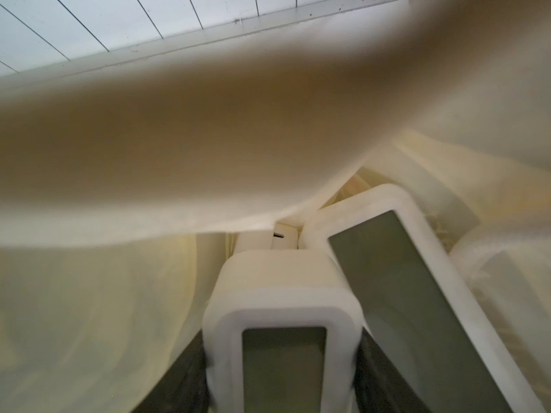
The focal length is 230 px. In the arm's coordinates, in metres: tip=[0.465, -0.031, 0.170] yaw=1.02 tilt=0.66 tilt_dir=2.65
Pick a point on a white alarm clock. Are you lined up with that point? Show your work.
White alarm clock: pixel (279, 296)
Going straight down, the gripper lands at: (291, 287)
Offset right in the picture ≈ -0.001 m
Offset up in the picture ≈ 0.018 m, after correcting for the viewing angle (in raw pixels, the point is below the landing spot)
Picture right, in the arm's axes = (cos(yaw), sin(yaw)) = (cos(1.02), sin(1.02)) = (0.523, 0.852)
Picture up, in the arm's axes = (-sin(yaw), cos(yaw)) = (-0.852, 0.523)
Move = offset right × picture right + offset up × picture up = -0.001 × (0.523, 0.852) + 0.018 × (-0.852, 0.523) = (-0.016, 0.009) m
Goal = tip + move = (0.465, -0.031) + (-0.016, 0.009) = (0.449, -0.022) m
Length of the move = √((-0.016)² + 0.009²) = 0.018 m
Lined up (within 0.02 m)? 0.018 < 0.02, so yes
